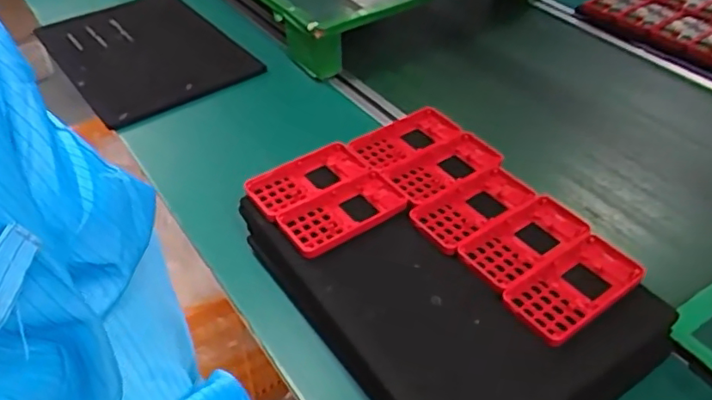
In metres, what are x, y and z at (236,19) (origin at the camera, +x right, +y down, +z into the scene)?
(-0.205, -0.310, 1.026)

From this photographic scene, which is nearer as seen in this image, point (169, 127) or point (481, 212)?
point (481, 212)

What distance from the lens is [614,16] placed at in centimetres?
97.9

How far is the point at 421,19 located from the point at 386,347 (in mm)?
701

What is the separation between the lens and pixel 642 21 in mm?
972

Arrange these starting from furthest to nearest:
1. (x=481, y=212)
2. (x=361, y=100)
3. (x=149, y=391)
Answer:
(x=361, y=100) → (x=481, y=212) → (x=149, y=391)

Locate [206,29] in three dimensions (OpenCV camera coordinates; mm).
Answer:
(-250, -286, 1001)

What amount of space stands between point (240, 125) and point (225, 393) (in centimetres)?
61.2

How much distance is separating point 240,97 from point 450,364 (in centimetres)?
54.9

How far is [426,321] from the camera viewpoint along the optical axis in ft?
1.684

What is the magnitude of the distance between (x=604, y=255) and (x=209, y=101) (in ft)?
1.916

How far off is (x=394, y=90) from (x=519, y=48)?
8.91 inches

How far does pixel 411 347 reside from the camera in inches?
19.21

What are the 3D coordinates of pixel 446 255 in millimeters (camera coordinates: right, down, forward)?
(85, 52, 557)

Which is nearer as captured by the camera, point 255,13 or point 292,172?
point 292,172

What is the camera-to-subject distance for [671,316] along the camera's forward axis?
0.513 meters

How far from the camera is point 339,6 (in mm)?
878

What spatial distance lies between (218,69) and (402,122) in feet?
1.136

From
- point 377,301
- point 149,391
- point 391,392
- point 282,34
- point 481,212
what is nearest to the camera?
point 149,391

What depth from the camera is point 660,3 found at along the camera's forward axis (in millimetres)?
1031

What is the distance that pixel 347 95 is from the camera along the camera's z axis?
0.861m

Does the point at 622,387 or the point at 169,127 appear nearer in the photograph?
the point at 622,387

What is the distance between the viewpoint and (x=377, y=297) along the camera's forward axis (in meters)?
0.531
